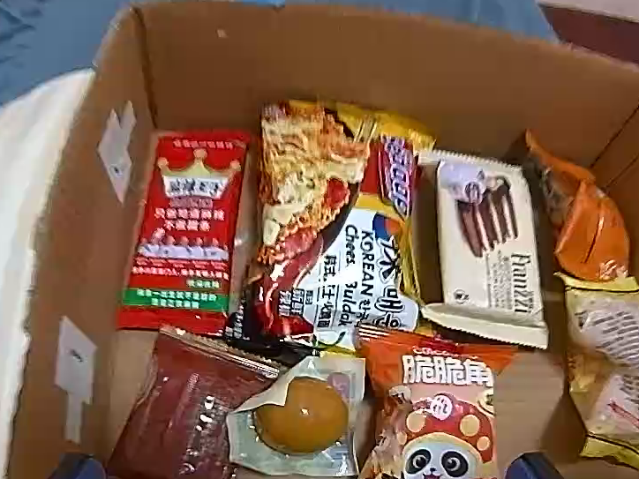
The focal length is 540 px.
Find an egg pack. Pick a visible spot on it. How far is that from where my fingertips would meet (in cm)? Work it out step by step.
Where the fingertips would meet: pixel (299, 444), depth ≈ 13.1 cm
Egg pack: pixel (299, 415), depth ≈ 23.1 cm
Ahead = object depth − fingertip depth = 23.1 − 13.1 = 10.0 cm
Right of the fingertips ≈ 0.0 cm
Down from the fingertips ≈ 1.4 cm
Straight-line distance = √(ahead² + right² + down²) = √(10.0² + 0.0² + 1.4²) = 10.1 cm
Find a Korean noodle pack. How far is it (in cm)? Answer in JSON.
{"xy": [344, 234], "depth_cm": 25.7}
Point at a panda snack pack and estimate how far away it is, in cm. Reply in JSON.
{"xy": [432, 425], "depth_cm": 22.5}
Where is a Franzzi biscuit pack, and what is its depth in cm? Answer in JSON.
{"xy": [490, 243], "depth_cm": 27.5}
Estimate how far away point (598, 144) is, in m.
0.311
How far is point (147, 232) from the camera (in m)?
0.279
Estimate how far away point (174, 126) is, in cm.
30.9
